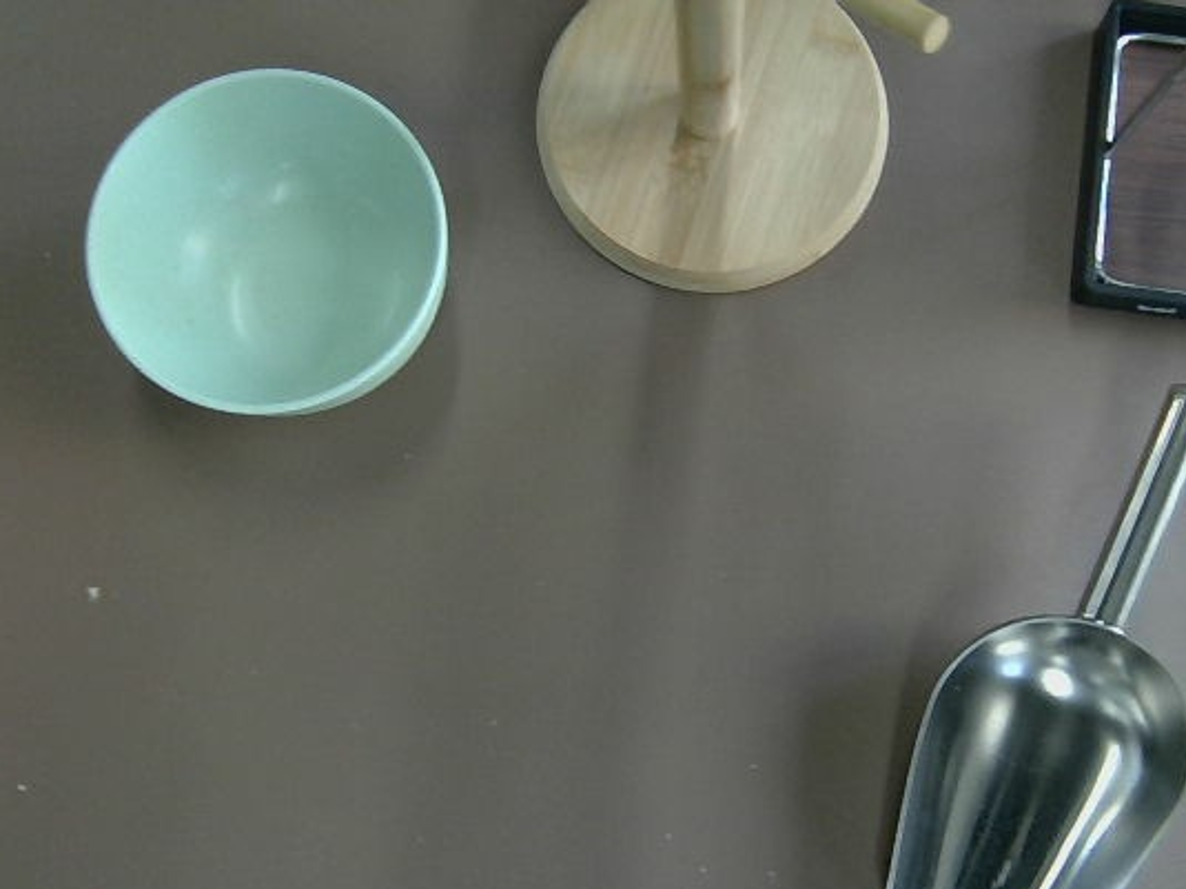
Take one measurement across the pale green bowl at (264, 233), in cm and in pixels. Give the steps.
Actual size ≈ 13.2 cm
Opposite edges: (87, 241), (446, 241)
Apparent size = 446 - 87 = 359 px
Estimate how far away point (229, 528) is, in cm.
42.3
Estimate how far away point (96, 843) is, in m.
0.41
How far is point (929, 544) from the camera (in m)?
0.42
